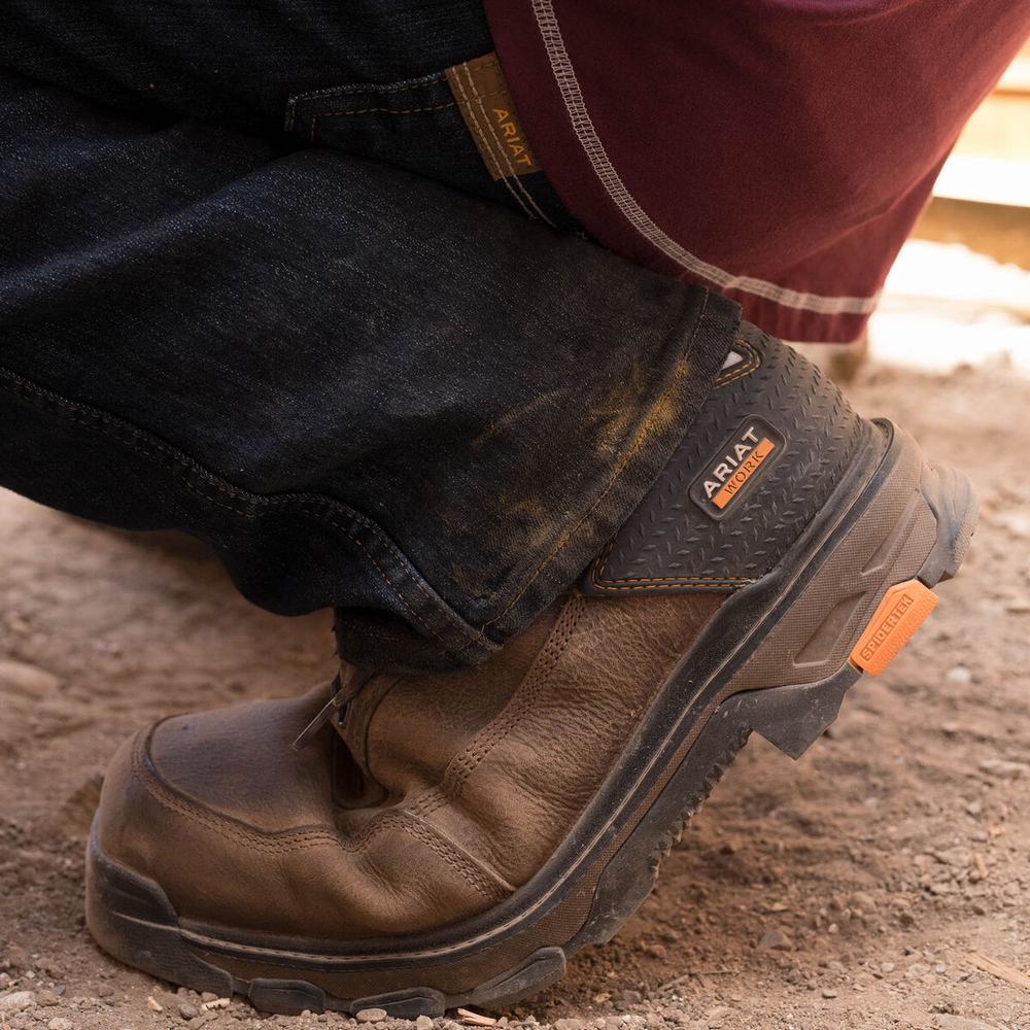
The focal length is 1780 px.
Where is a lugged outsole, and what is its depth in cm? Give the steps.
Pixel: (618, 873)
Endpoints: (167, 979), (964, 552)
Size in the image = √((964 - 167)² + (979 - 552)²) = 904 px
Real size ≈ 26.2 cm
Distance = focal length × real size / size in the image = 1780 × 26.2 / 904 = 51.6 cm
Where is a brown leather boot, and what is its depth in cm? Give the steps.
Pixel: (533, 731)
Endpoints: (156, 972), (953, 472)
Size in the image = √((953 - 156)² + (972 - 472)²) = 941 px
Real size ≈ 27.1 cm
Distance = focal length × real size / size in the image = 1780 × 27.1 / 941 = 51.3 cm
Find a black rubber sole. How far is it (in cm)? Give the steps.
Pixel: (599, 836)
Endpoints: (253, 1003), (970, 534)
Size in the image = √((970 - 253)² + (1003 - 534)²) = 857 px
Real size ≈ 24.7 cm
Distance = focal length × real size / size in the image = 1780 × 24.7 / 857 = 51.3 cm
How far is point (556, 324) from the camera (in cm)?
48.1
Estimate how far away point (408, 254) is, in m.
0.470
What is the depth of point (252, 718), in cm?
55.2
